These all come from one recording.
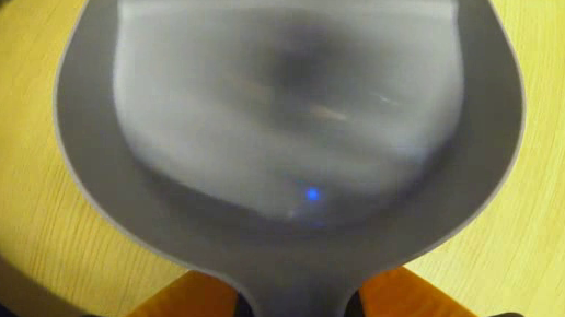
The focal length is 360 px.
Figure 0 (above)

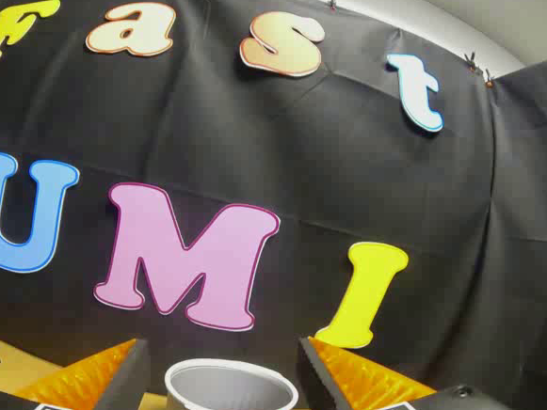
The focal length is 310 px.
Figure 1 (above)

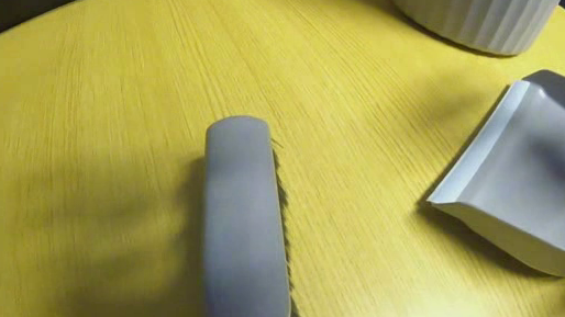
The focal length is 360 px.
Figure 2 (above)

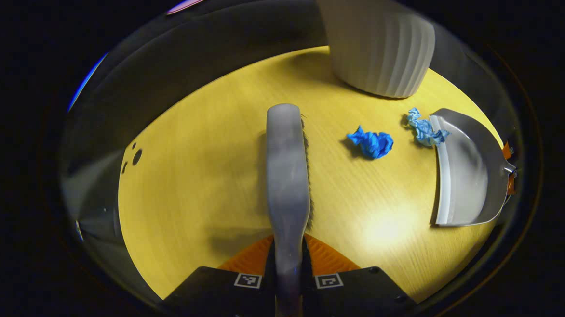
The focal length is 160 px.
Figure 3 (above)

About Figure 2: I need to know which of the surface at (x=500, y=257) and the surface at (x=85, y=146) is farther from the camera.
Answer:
the surface at (x=85, y=146)
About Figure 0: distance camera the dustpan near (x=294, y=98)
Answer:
15.9 centimeters
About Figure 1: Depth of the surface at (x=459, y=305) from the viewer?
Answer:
67.4 centimeters
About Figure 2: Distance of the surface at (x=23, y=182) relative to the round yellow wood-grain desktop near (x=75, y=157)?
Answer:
4.2 centimeters
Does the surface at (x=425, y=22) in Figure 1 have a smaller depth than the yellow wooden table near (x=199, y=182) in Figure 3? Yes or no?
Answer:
no
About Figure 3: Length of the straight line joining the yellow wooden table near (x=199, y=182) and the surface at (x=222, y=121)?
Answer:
12.0 centimeters
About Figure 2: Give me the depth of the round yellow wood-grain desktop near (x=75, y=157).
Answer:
19.7 centimeters
